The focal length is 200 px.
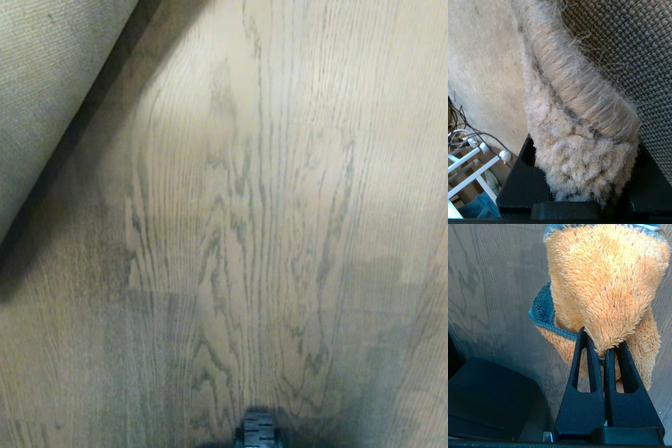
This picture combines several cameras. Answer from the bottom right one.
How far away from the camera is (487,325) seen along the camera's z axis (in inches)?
17.86

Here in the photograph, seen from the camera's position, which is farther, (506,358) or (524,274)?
(506,358)

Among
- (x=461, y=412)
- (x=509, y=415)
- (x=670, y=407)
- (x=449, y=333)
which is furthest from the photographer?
(x=670, y=407)

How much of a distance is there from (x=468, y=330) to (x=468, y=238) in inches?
7.81

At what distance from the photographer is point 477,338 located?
48.0cm

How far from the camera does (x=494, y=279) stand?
15.26 inches

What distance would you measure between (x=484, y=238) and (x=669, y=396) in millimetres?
587

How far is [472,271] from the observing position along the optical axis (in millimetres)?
383

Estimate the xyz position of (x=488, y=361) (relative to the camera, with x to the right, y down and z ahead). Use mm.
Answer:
(-169, 62, 505)

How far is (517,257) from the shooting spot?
357 millimetres

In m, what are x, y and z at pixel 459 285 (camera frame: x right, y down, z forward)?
(-0.188, -0.095, 0.403)

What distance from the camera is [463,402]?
1.152ft

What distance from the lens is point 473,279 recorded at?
1.285 ft

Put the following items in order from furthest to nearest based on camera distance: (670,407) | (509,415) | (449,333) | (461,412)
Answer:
(670,407), (449,333), (509,415), (461,412)

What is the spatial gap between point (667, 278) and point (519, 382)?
39.2 centimetres

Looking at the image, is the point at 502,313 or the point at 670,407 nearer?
the point at 502,313

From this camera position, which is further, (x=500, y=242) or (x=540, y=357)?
(x=540, y=357)

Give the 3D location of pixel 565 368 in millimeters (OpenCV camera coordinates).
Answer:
(15, 84, 517)

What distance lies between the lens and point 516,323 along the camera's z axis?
442mm

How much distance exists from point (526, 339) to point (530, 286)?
0.425 ft

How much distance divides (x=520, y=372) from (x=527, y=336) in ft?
0.389

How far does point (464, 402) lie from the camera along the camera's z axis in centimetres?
35.3
